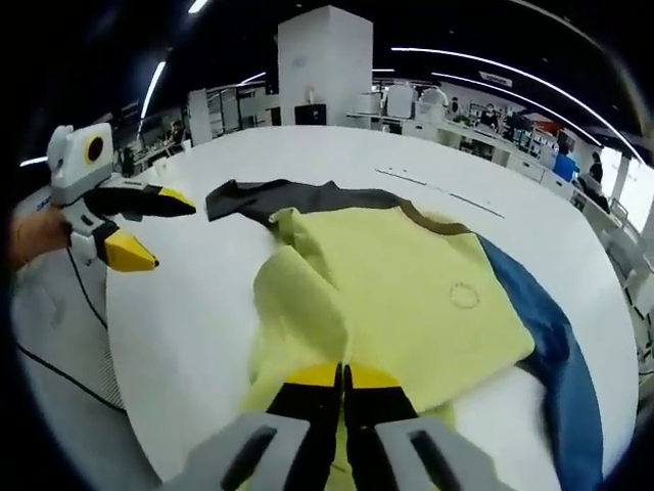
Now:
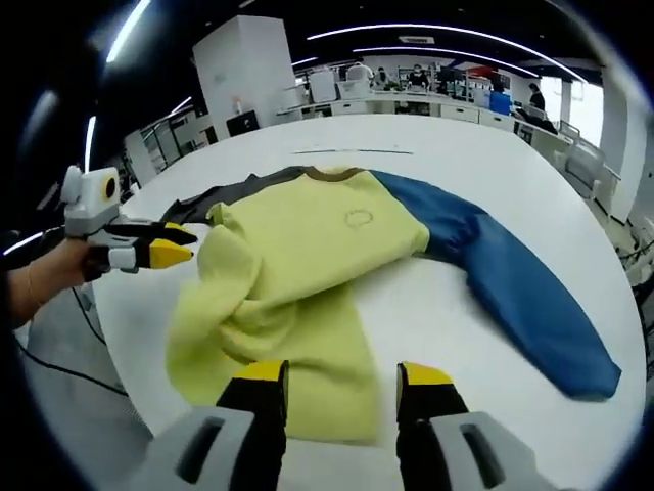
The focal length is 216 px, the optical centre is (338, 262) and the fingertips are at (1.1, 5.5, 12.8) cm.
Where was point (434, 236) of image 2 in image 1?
[536, 349]
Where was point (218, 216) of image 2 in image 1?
[286, 225]
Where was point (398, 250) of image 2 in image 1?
[507, 360]
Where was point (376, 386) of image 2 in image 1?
out of view
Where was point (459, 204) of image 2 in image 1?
[549, 304]
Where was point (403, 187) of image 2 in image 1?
[505, 267]
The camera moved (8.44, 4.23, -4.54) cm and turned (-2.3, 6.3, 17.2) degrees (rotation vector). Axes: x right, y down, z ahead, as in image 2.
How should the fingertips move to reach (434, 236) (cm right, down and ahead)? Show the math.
Same point in image 1: (536, 349)
Lens distortion: too large to triangulate
Estimated depth ~ 18.6 cm
Right of the camera ~ 9.0 cm
Down from the camera ~ -2.4 cm
From the fingertips = (right, down, depth) - fingertips = (9.0, -2.4, 18.6) - (1.1, 5.5, 12.8) = (7.9, -7.9, 5.8) cm
If I closed now, would that point be between the fingertips? no
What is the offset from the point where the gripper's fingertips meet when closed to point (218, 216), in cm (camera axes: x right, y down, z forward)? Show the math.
Same point in image 1: (286, 225)
Lens distortion: too large to triangulate
Estimated depth ~ 26.8 cm
Right of the camera ~ -17.1 cm
Down from the camera ~ -6.6 cm
From the fingertips = (right, down, depth) - fingertips = (-17.1, -6.6, 26.8) - (1.1, 5.5, 12.8) = (-18.2, -12.1, 14.0) cm
If I closed now, would that point be between the fingertips? no
